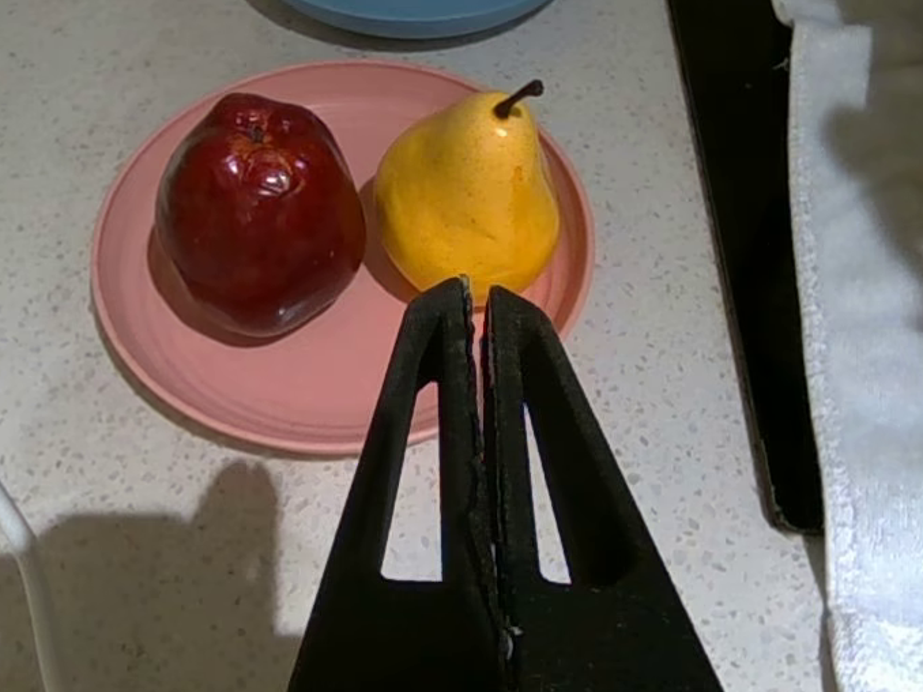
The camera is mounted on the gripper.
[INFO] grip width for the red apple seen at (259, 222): 61 millimetres
